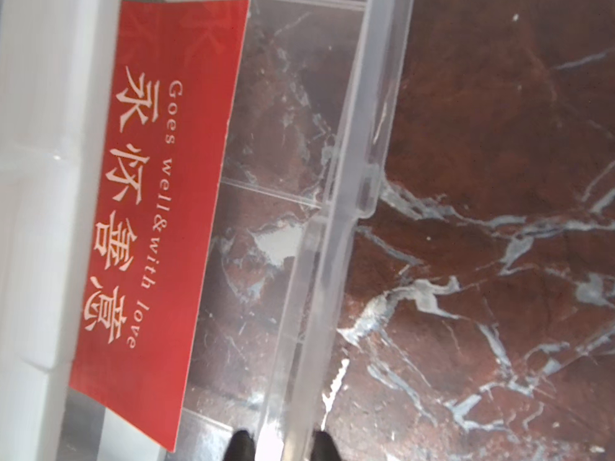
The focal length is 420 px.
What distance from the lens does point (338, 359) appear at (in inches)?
5.98

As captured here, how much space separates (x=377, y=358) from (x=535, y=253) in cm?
6.0

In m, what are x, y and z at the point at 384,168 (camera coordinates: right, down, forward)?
(0.025, -0.020, 0.143)

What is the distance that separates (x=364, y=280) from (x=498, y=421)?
0.192 feet

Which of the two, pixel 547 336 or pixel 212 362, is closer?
pixel 547 336

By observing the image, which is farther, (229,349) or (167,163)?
(229,349)

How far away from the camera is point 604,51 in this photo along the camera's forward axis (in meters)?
0.127

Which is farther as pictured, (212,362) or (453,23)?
(212,362)

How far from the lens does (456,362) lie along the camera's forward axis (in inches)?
5.66

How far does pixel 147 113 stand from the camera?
0.445ft

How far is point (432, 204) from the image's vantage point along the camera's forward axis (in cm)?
14.1

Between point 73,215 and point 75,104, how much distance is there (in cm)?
2.2

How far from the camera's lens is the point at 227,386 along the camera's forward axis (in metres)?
0.163

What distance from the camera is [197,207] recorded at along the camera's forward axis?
0.136 m

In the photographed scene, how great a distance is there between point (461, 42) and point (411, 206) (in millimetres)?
51

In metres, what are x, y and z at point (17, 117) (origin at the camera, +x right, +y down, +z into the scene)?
(-0.061, -0.022, 0.083)

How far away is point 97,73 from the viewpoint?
0.086 m
